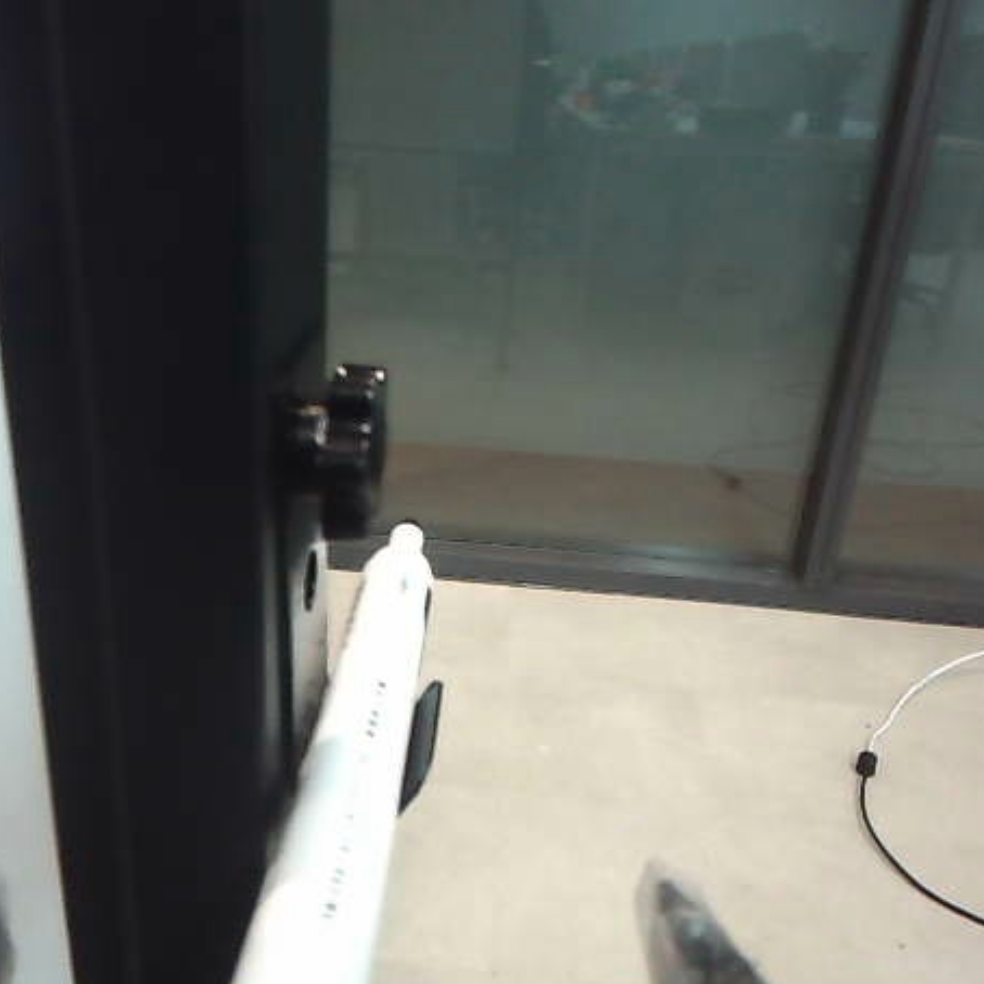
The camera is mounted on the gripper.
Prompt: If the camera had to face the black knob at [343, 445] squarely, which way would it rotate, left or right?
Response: Left.

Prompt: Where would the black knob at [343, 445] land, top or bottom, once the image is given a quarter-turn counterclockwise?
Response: Bottom.

